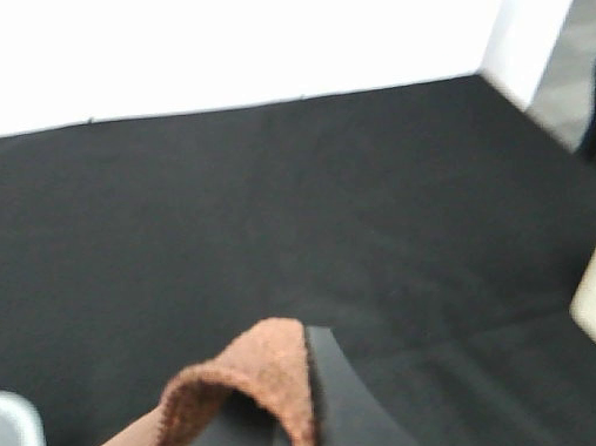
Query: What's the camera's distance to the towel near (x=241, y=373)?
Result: Approx. 9.2 centimetres.
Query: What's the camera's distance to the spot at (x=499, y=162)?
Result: Approx. 101.1 centimetres.
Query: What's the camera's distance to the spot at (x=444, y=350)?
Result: Approx. 72.5 centimetres.
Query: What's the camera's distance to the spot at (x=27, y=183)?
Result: Approx. 90.3 centimetres.
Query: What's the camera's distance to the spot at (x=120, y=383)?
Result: Approx. 66.8 centimetres.
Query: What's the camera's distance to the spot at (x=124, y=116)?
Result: Approx. 104.8 centimetres.
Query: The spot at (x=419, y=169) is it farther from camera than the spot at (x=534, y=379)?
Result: Yes.
